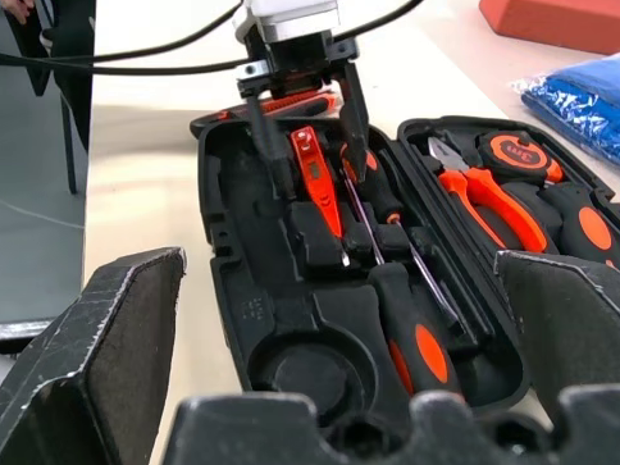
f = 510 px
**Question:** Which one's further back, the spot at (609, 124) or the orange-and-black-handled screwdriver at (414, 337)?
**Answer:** The spot at (609, 124)

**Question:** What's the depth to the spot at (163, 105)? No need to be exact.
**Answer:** Around 408 millimetres

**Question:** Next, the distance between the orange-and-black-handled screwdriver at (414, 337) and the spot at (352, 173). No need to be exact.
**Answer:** Around 141 millimetres

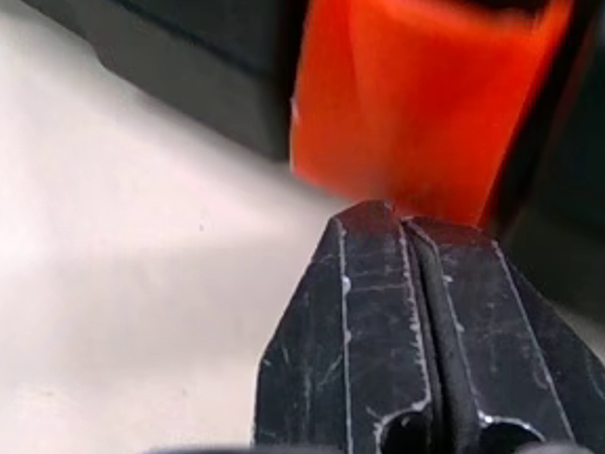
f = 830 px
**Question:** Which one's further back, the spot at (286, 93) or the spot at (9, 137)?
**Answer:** The spot at (9, 137)

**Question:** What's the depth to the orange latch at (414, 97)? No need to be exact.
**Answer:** Around 86 millimetres

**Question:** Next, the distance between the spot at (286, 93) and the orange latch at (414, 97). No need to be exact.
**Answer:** Around 26 millimetres

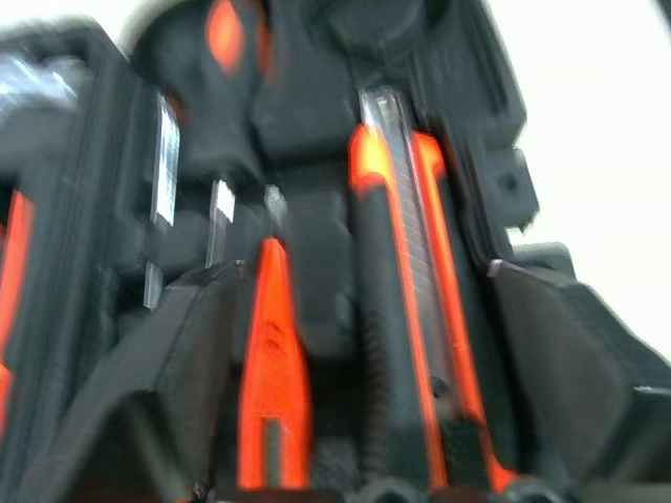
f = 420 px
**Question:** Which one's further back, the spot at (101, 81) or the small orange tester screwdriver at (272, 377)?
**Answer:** The spot at (101, 81)

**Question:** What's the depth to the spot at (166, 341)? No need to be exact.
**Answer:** Around 65 millimetres

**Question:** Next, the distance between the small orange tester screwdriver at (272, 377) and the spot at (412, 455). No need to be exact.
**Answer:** Around 39 millimetres

